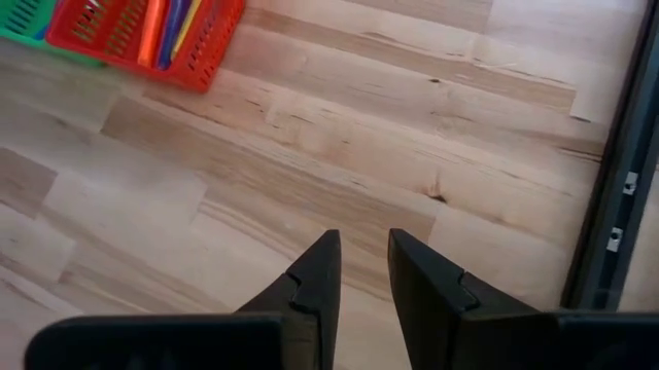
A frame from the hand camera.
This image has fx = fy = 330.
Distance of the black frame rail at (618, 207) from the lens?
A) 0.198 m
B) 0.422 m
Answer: A) 0.198 m
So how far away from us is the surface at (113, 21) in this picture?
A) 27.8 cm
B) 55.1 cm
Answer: A) 27.8 cm
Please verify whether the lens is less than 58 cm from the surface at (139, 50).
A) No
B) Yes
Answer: B) Yes
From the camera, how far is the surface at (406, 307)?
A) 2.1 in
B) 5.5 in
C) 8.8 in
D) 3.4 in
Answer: D) 3.4 in
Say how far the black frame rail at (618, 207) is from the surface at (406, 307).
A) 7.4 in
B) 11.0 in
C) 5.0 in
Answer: A) 7.4 in
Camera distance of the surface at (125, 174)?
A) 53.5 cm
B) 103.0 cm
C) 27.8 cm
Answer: C) 27.8 cm
